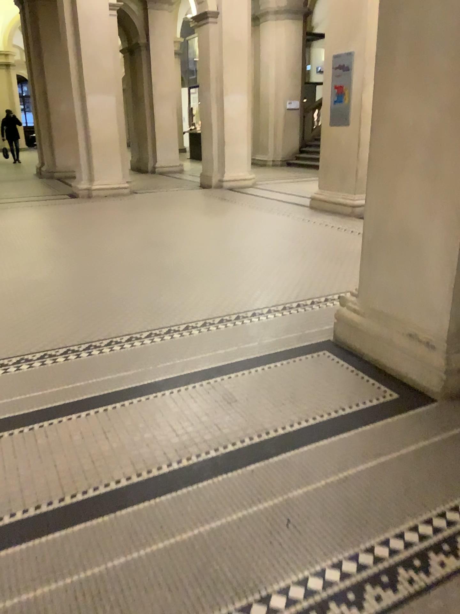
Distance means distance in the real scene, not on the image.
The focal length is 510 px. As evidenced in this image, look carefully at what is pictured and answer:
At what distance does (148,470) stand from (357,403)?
103 cm

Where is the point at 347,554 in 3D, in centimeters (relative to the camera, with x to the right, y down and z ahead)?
(36, 77, 155)

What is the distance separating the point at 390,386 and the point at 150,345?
1.38 meters

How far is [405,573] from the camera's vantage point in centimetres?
148

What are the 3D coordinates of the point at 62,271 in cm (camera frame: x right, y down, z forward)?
(-148, -26, 452)

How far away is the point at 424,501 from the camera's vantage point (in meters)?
1.76

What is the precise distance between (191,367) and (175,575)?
4.50 ft

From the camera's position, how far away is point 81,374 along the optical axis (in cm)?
269

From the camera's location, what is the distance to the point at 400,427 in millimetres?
2188

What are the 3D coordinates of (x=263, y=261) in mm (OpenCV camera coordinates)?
(323, -363, 4766)

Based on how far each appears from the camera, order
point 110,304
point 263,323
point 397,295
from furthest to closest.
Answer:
point 110,304, point 263,323, point 397,295

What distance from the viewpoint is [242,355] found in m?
2.92

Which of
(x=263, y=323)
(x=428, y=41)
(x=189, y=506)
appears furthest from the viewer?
(x=263, y=323)

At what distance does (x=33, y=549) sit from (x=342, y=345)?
1981mm

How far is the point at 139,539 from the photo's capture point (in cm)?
160

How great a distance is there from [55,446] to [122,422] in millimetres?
299

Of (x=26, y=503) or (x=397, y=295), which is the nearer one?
(x=26, y=503)

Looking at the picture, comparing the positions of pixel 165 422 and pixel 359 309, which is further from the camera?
pixel 359 309

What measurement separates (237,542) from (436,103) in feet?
6.33

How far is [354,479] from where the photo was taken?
187 cm

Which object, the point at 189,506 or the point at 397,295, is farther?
the point at 397,295

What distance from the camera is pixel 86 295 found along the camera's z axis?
12.8ft

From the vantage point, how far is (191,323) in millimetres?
3367
